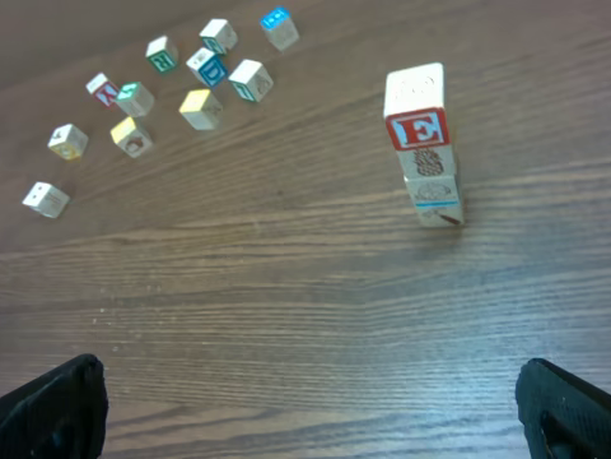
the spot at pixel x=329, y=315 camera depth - 0.296 m
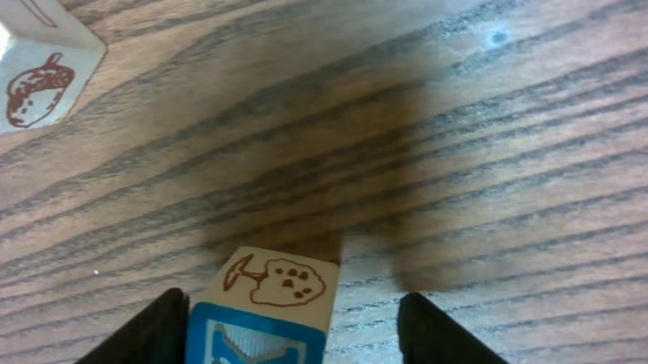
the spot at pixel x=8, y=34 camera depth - 0.075 m
